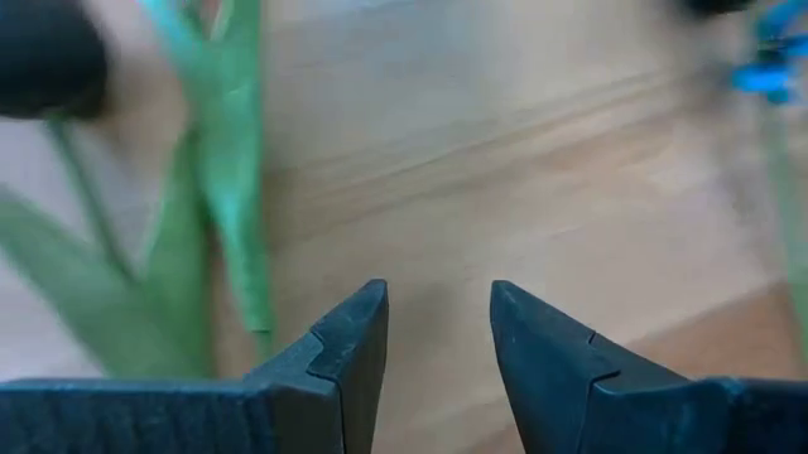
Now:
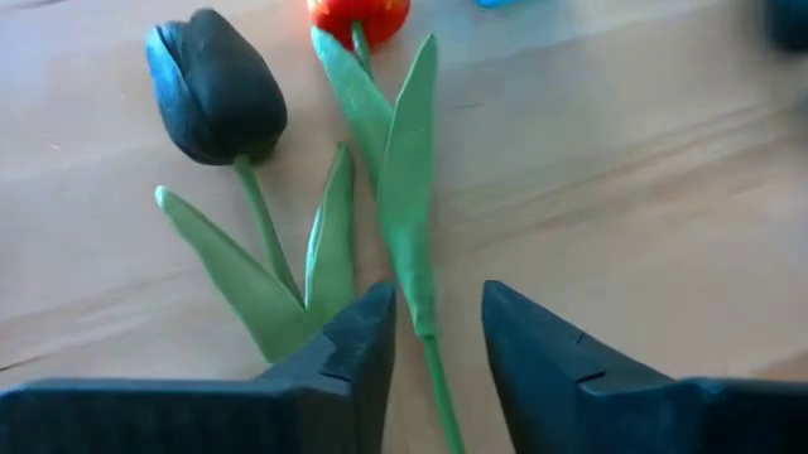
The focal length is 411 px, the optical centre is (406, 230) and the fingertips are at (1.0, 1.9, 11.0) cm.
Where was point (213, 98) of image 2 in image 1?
out of view
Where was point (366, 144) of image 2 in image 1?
[201, 98]
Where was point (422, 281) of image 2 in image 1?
[253, 269]
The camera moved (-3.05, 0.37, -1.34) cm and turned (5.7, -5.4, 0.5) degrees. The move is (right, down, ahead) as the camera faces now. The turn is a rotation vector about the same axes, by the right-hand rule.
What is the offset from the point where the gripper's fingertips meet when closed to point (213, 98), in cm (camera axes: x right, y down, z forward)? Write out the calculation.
Same point in image 1: out of view, so can't triangulate
Estimated depth ~ 11.4 cm
Right of the camera = (x - centre x) * depth / focal length = (213 - 406) * 11.4 / 411 = -5.4 cm
Down from the camera = (y - centre y) * depth / focal length = (98 - 230) * 11.4 / 411 = -3.7 cm
Offset = (right, down, depth) - fingertips = (-5.4, -3.7, 11.4) - (1.0, 1.9, 11.0) = (-6.4, -5.6, 0.4) cm
If I closed now, would that point be between the fingertips? no
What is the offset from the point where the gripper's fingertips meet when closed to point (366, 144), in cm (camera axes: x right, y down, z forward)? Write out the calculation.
Same point in image 1: (201, 98)
Lens distortion: small
Without the rotation = (201, 98) rotated by (-5.7, 5.4, -0.5) degrees = (251, 148)
Shift in x = 251 - 366 = -115 px
Pixels from centre = 251 - 406 = -155 px
Depth = (focal length * move right - pixels from centre * move ahead) / shift = (411 * (-3.05) - (-155) * (-1.34)) / (-115) = (-1253.55 - 207.7) / (-115) = -1461.25 / (-115) = 12.7 cm
Right of the camera = (x - centre x) * depth / focal length = (366 - 406) * 12.7 / 411 = -1.2 cm
Down from the camera = (y - centre y) * depth / focal length = (144 - 230) * 12.7 / 411 = -2.7 cm
Offset = (right, down, depth) - fingertips = (-1.2, -2.7, 12.7) - (1.0, 1.9, 11.0) = (-2.2, -4.6, 1.7) cm
If I closed now, would that point be between the fingertips? no
